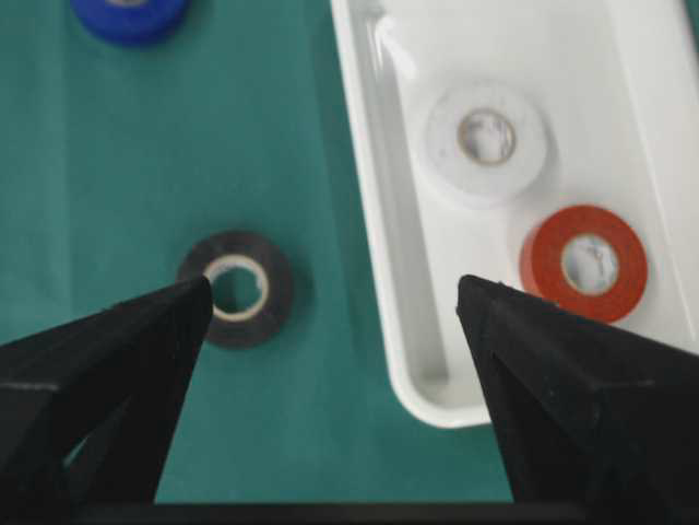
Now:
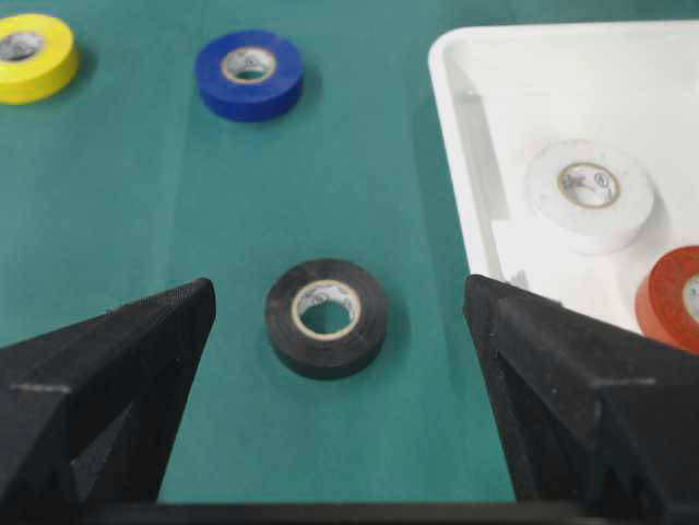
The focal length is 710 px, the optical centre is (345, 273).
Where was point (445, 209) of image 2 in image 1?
[346, 157]
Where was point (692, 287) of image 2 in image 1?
[570, 251]
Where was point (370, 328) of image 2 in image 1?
[278, 303]
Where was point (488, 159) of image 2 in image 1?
[390, 95]
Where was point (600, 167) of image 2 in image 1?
[499, 115]
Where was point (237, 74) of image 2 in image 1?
out of view
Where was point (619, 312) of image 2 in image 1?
[505, 267]
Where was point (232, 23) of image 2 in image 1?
out of view
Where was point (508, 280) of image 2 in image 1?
[406, 238]
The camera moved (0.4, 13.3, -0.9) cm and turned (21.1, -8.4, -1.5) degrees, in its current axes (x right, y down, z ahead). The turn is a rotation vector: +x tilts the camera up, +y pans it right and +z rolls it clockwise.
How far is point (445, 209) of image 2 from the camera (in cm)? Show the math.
Same point in image 1: (346, 157)
Lens distortion: small
Corrected for the turn = (346, 157) rotated by (-21.1, 8.4, 1.5) degrees = (452, 424)
Disparity in y = 424 - 209 = 215 px
Pixels from centre = 424 - 273 = 151 px
Depth = (focal length × move down - pixels from centre × move ahead) / disparity = (710 × 13.3 - 151 × (-0.9)) / 215 = (9443 - (-135.9)) / 215 = 9578.9 / 215 = 44.6 cm
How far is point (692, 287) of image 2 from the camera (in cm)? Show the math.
Same point in image 1: (570, 251)
Lens distortion: small
Corrected for the turn = (570, 251) rotated by (-21.1, 8.4, 1.5) degrees = (708, 538)
Disparity in y = 538 - 287 = 251 px
Pixels from centre = 538 - 273 = 265 px
Depth = (focal length × move down - pixels from centre × move ahead) / disparity = (710 × 13.3 - 265 × (-0.9)) / 251 = (9443 - (-238.5)) / 251 = 9681.5 / 251 = 38.6 cm
